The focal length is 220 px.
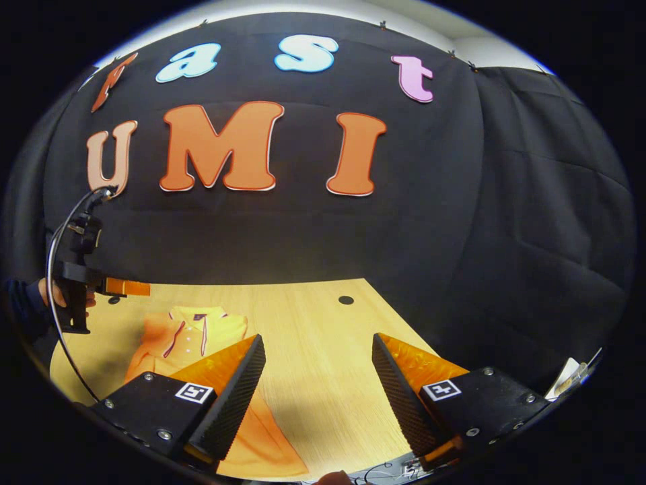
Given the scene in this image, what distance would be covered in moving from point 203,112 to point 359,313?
84.1cm

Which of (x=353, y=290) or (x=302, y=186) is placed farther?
(x=353, y=290)

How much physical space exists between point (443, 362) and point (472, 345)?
936mm

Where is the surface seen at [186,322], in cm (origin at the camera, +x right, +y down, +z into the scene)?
(-35.1, 23.3, 44.2)

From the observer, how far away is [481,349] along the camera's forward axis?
0.627m

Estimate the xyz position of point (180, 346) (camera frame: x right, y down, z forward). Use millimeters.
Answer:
(-322, 266, 356)

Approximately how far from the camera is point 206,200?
58.5 centimetres

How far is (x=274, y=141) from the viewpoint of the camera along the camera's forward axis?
56.5 centimetres

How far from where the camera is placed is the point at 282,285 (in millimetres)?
751

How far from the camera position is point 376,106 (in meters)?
0.574

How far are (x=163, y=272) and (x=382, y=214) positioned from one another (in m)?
0.842

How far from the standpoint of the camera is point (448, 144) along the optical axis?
66.1 cm

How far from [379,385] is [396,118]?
0.866 meters

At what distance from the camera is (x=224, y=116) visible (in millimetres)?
488

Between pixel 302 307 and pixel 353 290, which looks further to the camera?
pixel 353 290

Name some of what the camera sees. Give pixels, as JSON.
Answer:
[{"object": "dark sleeve", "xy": [24, 311]}]

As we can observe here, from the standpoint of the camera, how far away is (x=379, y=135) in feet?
2.044

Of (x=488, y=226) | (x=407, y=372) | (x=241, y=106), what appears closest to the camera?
(x=407, y=372)
